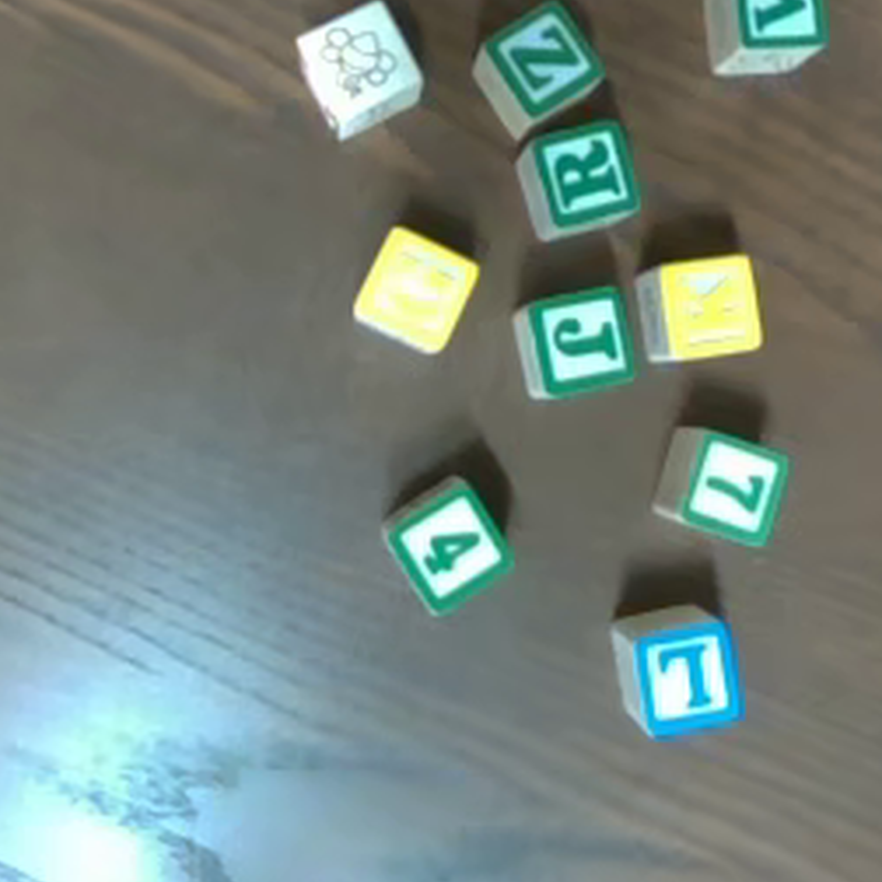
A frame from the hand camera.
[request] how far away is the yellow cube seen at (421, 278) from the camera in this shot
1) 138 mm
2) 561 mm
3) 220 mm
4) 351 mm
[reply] 4
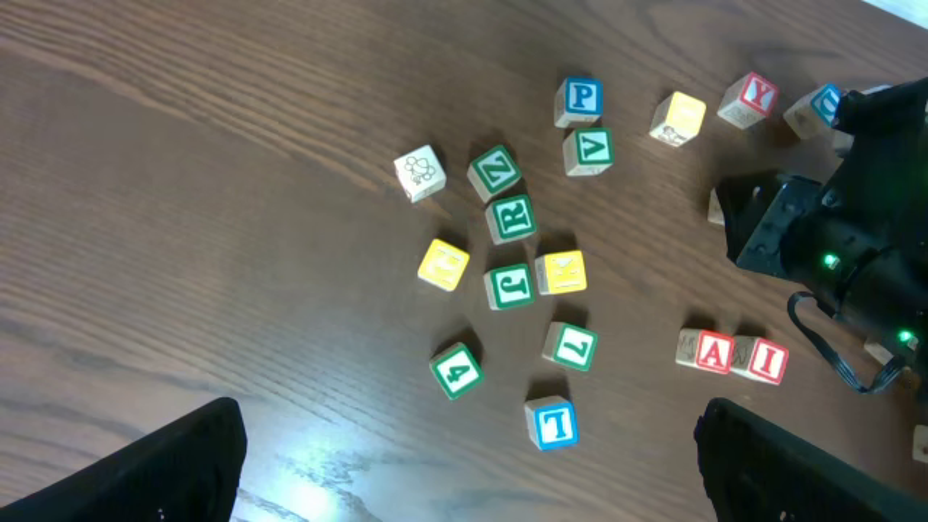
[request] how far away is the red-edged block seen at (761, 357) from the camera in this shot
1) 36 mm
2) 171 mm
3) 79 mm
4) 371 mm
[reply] 4
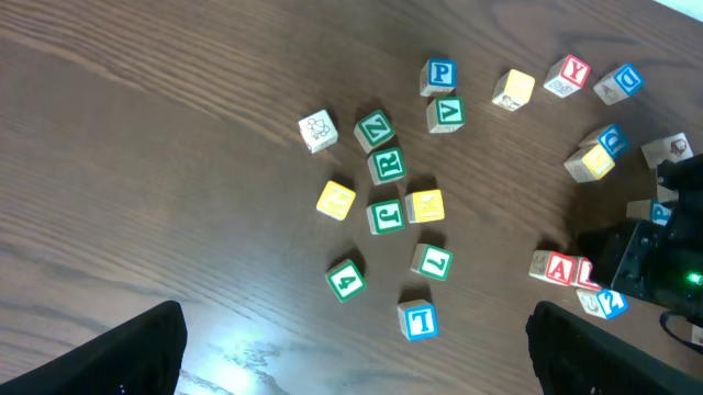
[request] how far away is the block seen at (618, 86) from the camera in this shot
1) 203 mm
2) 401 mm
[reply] 2
